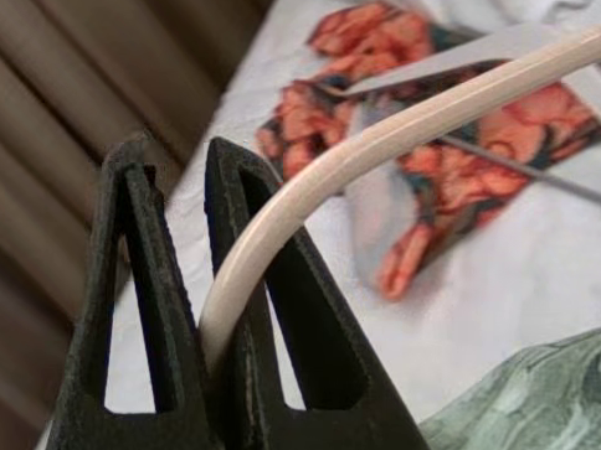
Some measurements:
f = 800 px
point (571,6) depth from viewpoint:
31.6 inches
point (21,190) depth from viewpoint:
58.0 inches
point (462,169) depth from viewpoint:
32.9 inches
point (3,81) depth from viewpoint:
57.2 inches
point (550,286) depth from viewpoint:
28.7 inches
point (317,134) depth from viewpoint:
37.2 inches
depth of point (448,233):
31.5 inches
